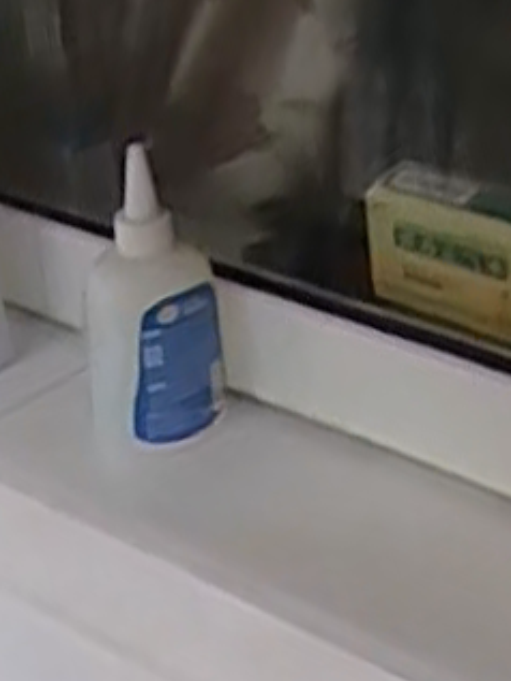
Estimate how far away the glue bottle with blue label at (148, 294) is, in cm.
66.9
